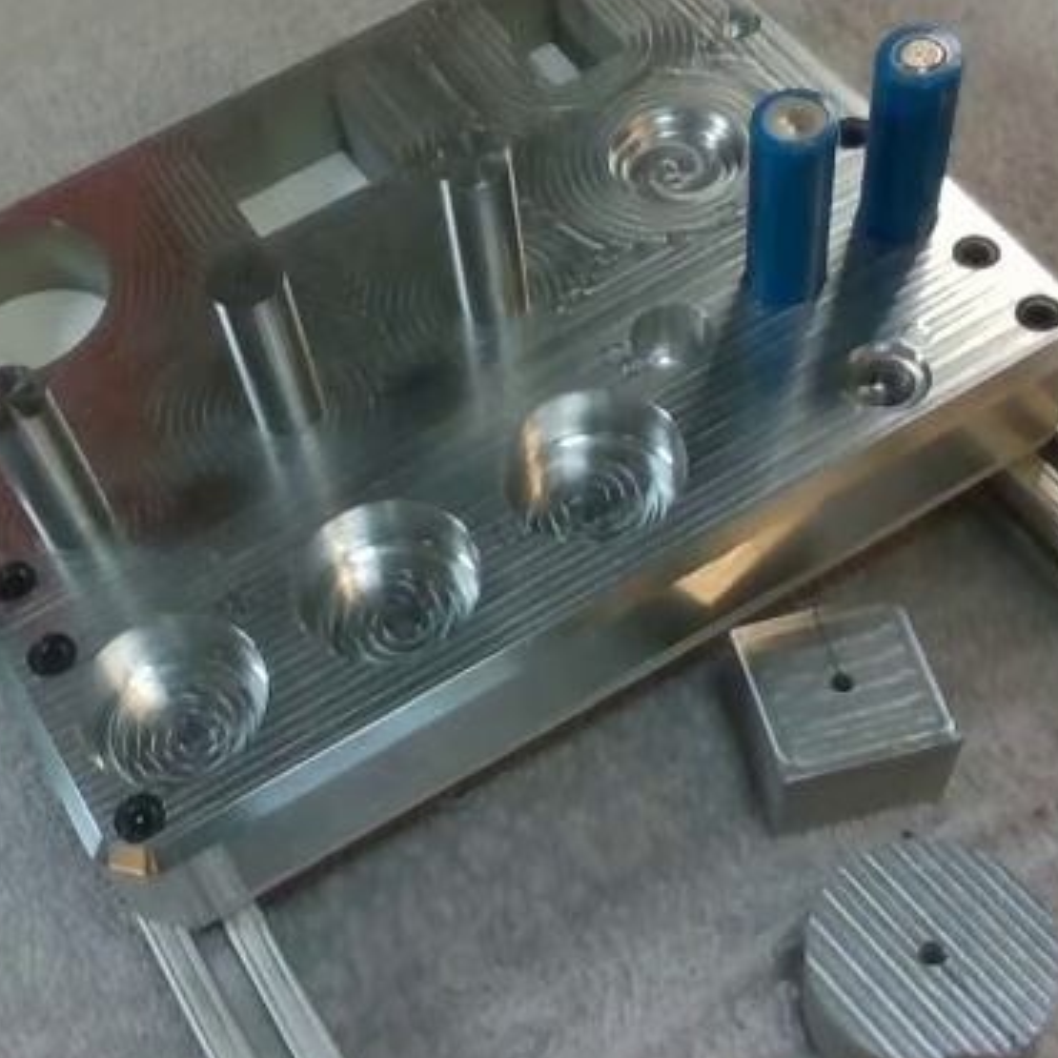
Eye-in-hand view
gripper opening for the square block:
4 centimeters
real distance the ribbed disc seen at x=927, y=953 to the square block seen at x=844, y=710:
6 centimeters
